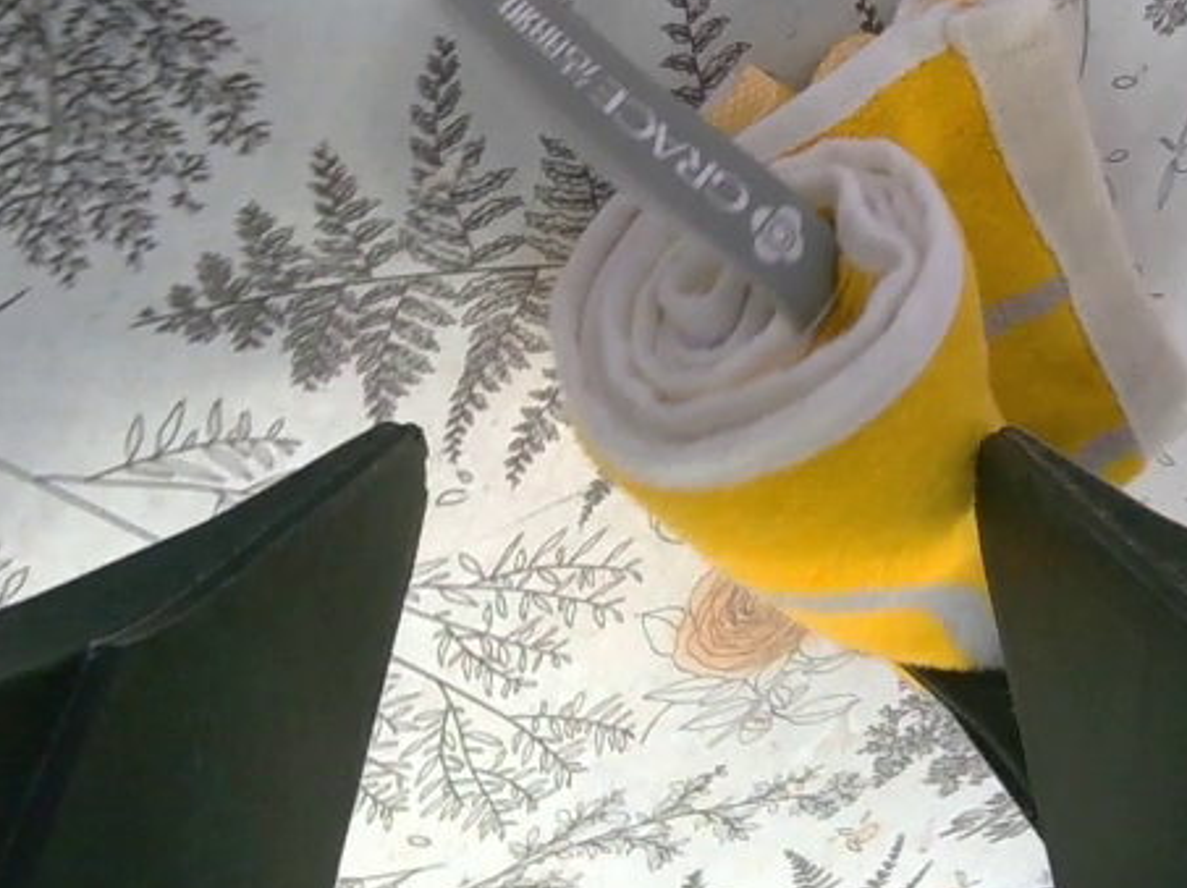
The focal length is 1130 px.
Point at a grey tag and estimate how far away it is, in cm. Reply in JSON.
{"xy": [653, 148], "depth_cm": 13.4}
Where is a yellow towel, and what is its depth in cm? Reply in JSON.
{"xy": [784, 436], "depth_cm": 13.1}
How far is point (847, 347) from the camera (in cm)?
13.2
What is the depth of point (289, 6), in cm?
13.5
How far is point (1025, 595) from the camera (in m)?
0.13
